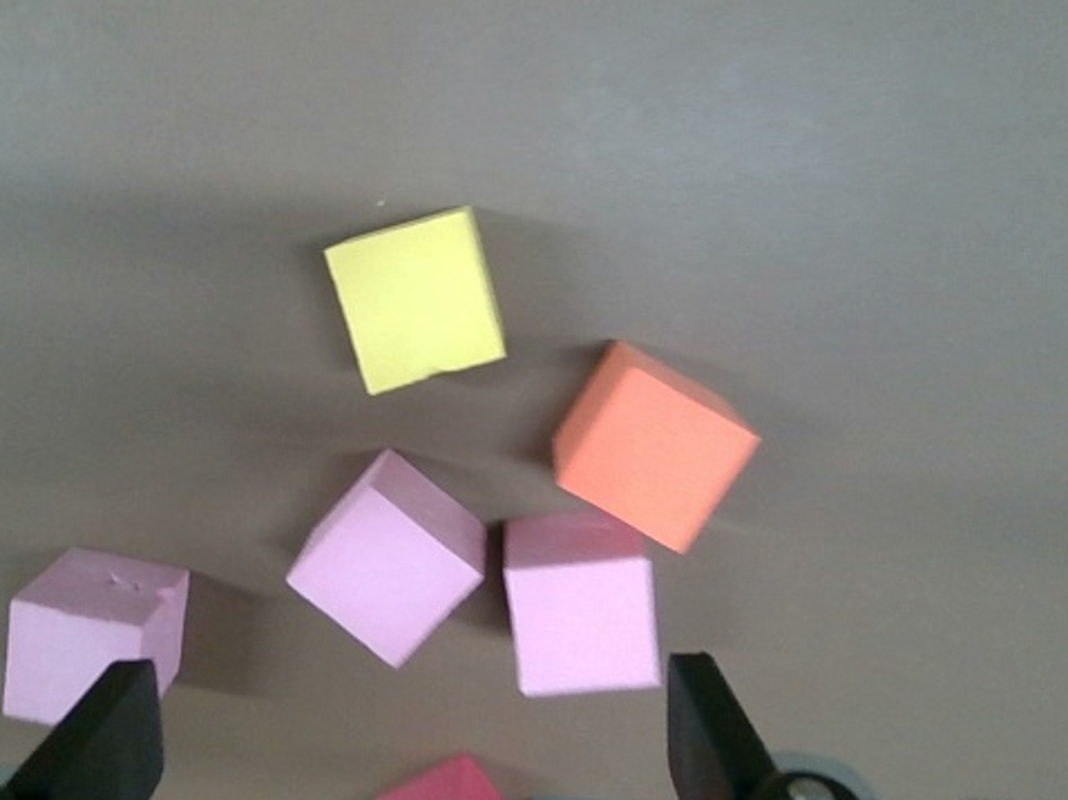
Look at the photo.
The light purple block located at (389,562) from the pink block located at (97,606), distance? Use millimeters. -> Approx. 140 mm.
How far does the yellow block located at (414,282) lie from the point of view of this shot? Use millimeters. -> Approx. 347 mm.
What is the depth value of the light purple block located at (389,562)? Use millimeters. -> Approx. 372 mm.
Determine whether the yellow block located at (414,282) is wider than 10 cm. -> No.
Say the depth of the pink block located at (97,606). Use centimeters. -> Approx. 39.3 cm.
